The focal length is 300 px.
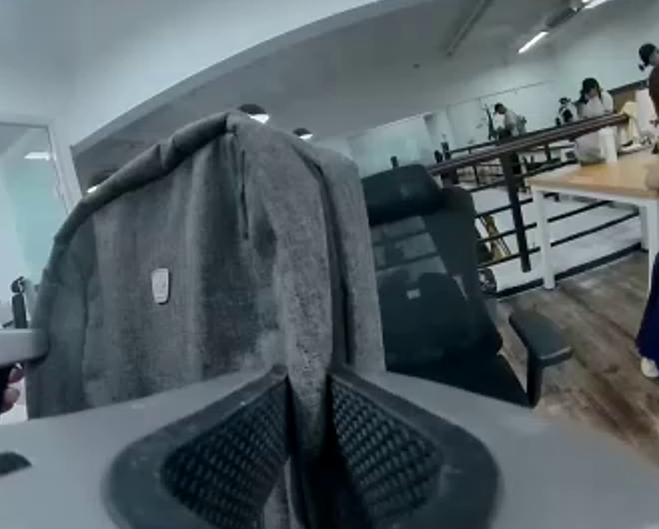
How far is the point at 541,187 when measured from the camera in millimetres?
1614

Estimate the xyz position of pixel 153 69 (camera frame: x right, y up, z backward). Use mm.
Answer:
(-1436, 1568, -1914)

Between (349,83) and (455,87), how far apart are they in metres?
2.33

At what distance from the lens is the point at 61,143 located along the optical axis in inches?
81.39

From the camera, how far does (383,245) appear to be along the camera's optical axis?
109.0cm

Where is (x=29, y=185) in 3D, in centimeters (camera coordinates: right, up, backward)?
(-265.6, 61.9, -189.7)

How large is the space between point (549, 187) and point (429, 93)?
5407 mm

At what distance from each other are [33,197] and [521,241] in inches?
159.04

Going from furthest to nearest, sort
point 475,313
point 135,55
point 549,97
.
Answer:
point 549,97
point 135,55
point 475,313

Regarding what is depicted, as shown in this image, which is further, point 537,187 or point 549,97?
point 549,97

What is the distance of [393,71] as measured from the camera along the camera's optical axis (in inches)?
222.84

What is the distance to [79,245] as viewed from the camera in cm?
18.8

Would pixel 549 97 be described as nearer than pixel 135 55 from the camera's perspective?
No

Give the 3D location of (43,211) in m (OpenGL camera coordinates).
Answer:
(-2.555, 0.399, -2.021)

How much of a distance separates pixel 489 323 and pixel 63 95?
146.94 inches

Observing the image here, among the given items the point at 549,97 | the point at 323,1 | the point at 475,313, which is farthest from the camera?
the point at 549,97

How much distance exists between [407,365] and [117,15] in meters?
3.44

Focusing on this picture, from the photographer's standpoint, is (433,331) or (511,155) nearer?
(433,331)

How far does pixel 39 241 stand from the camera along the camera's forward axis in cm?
198.4

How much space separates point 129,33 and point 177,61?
67.4 cm

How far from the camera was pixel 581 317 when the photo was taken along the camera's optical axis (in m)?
1.53

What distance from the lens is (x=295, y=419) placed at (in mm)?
108

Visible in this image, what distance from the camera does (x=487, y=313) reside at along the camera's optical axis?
957 mm
